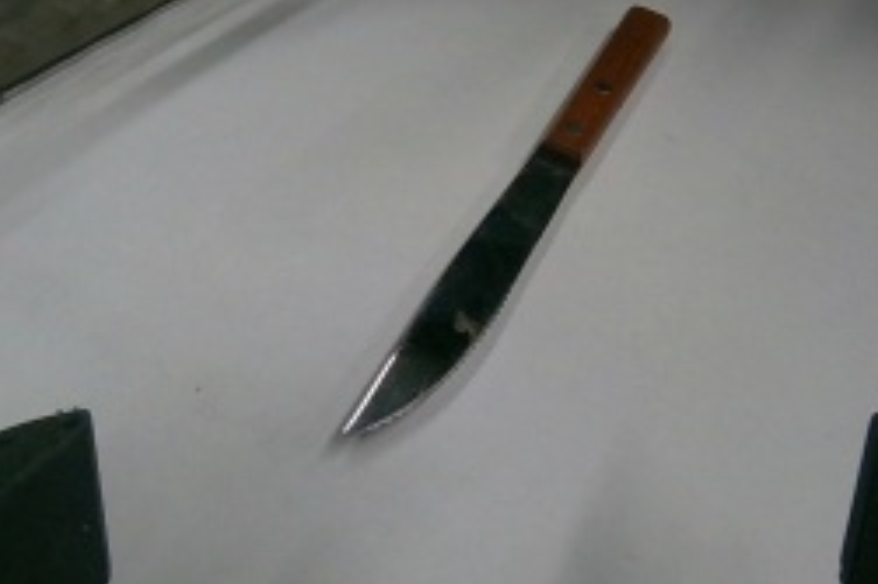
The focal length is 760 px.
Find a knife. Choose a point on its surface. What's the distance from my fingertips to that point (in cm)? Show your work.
Where the fingertips would meet: pixel (470, 438), depth ≈ 11.4 cm
Knife: pixel (452, 316), depth ≈ 17.1 cm
Ahead = object depth - fingertip depth = 17.1 - 11.4 = 5.7 cm
Right of the fingertips ≈ 0.1 cm
Down from the fingertips ≈ -2.4 cm
Straight-line distance = √(ahead² + right² + down²) = √(5.7² + 0.1² + (-2.4)²) = 6.2 cm
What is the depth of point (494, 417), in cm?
15.8
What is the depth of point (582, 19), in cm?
27.0
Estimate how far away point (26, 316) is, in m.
0.157
